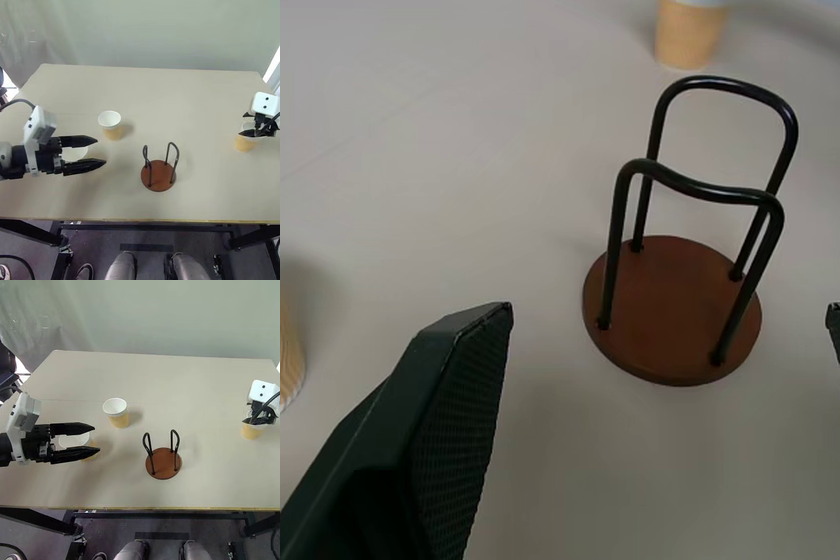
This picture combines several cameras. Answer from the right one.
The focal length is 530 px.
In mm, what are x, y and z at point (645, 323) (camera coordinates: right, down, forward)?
(42, 21, 258)

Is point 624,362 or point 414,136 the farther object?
point 414,136

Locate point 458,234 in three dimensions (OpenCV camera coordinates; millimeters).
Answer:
(-57, -26, 311)

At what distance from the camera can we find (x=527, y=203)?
1.077ft

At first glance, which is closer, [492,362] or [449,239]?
[492,362]

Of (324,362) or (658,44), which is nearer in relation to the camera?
(324,362)

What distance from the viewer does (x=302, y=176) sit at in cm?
34.6

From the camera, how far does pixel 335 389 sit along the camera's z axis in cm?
24.7

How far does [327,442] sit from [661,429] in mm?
187

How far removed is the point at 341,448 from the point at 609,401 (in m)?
0.186

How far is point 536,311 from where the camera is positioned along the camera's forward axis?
0.899 feet

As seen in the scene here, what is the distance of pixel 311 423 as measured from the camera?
0.236m

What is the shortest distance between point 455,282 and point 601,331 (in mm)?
84

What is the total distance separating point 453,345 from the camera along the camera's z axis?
0.077m

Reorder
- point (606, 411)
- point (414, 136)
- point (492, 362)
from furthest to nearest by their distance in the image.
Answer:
point (414, 136) → point (606, 411) → point (492, 362)

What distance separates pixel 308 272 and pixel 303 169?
0.094m

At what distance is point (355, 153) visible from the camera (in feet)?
1.188

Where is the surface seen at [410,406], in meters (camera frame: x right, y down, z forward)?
(-0.018, 0.015, 0.067)

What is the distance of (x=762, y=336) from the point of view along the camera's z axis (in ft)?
0.868

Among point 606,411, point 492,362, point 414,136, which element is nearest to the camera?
point 492,362

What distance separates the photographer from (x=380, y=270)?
293mm

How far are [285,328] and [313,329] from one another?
4.7 cm

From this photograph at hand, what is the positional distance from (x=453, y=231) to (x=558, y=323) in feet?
0.295
